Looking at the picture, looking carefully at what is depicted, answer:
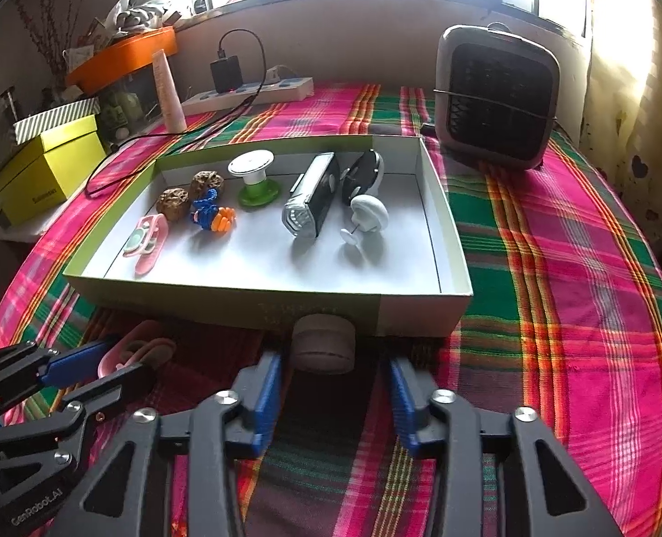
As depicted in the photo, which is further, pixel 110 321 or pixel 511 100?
pixel 511 100

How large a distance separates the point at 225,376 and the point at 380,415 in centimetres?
7.4

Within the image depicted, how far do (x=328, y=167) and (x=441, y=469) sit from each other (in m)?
0.178

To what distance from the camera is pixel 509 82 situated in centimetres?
16.4

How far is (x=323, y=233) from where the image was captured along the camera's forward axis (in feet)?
0.582

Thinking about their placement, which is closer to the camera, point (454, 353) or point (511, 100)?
point (454, 353)

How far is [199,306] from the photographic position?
4.85 inches

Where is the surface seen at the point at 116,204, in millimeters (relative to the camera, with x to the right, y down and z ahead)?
(-174, -52, 177)

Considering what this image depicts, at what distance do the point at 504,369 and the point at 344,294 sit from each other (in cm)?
8.9

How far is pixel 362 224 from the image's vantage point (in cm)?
16.4

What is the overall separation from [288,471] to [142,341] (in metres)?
0.099

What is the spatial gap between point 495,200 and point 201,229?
22.8cm

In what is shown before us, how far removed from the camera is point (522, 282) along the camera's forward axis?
0.468ft

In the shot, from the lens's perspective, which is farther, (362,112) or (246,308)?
(362,112)

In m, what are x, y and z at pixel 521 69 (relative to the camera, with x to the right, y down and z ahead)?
(0.159, -0.167, 0.150)

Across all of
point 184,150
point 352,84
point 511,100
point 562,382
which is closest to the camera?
point 562,382

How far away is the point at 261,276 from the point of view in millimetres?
159

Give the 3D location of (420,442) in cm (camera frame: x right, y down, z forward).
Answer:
(2.5, 4.8, 6.5)

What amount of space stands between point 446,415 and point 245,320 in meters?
0.095

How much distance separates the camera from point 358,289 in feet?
0.486

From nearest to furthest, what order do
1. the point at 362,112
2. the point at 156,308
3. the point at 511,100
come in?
the point at 156,308
the point at 511,100
the point at 362,112

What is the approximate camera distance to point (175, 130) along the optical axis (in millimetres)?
356

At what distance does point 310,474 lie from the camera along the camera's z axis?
92mm
